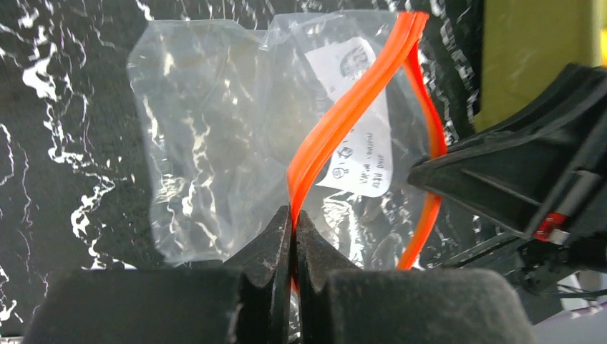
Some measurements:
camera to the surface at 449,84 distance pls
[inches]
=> 17.0 inches
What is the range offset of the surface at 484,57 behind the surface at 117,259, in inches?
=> 3.8 inches
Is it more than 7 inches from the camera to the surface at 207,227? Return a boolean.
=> true
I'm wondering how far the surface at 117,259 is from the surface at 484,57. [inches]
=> 20.4 inches
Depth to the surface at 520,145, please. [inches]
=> 7.4 inches
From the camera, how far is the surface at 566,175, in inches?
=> 6.8 inches
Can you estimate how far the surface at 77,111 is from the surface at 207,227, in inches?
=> 7.1 inches
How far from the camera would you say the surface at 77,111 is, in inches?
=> 12.5 inches
